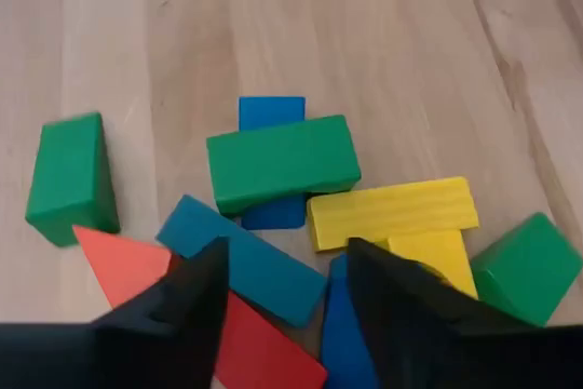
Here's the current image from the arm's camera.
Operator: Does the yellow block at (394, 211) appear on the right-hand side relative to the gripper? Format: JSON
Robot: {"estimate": true}
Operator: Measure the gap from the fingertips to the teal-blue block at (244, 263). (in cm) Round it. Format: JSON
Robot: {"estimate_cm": 4}
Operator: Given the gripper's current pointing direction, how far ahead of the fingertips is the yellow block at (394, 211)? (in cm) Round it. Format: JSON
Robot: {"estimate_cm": 4}
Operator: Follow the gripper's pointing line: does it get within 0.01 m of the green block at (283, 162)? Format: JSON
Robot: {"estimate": false}
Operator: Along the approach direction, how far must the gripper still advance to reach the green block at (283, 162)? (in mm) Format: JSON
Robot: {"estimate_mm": 41}
